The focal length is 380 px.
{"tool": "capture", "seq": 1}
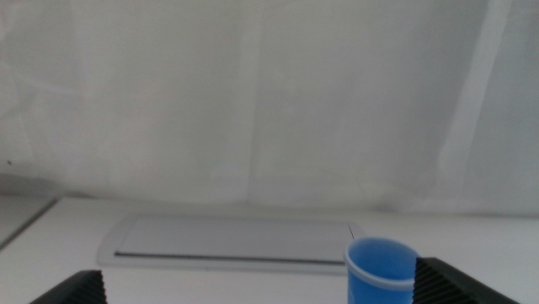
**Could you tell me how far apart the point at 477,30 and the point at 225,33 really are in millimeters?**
approximately 337 millimeters

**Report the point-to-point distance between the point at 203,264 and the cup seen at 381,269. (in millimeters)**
approximately 202 millimeters

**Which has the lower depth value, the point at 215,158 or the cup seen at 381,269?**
the cup seen at 381,269

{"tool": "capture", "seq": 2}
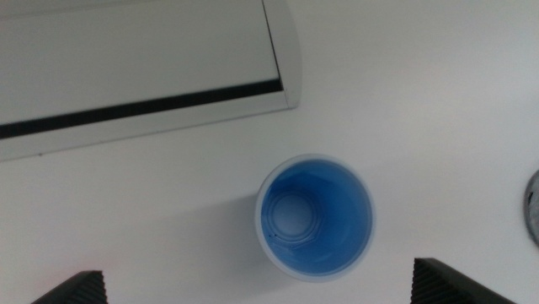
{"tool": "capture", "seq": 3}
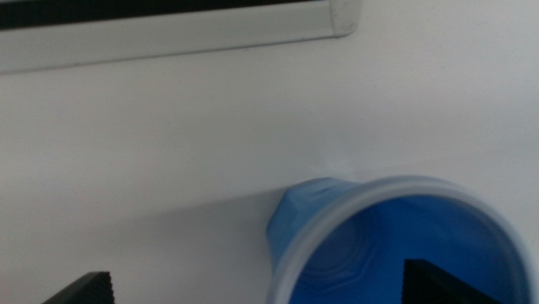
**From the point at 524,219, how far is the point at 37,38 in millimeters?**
approximately 241 millimeters

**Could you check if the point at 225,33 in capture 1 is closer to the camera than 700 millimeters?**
yep

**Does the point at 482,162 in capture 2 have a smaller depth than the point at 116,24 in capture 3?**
nope

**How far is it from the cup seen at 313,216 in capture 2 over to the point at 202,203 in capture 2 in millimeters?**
approximately 84 millimeters

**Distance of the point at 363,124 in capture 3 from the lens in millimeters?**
approximately 173 millimeters

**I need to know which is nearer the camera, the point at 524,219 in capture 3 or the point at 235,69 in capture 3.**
the point at 235,69 in capture 3

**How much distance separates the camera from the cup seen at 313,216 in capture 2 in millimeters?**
approximately 283 millimeters

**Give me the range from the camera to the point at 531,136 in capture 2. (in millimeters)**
approximately 315 millimeters

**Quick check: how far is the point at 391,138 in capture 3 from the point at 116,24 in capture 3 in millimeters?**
approximately 131 millimeters

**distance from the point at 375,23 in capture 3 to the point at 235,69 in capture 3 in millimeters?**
approximately 63 millimeters

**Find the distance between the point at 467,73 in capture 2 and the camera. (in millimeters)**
approximately 318 millimeters

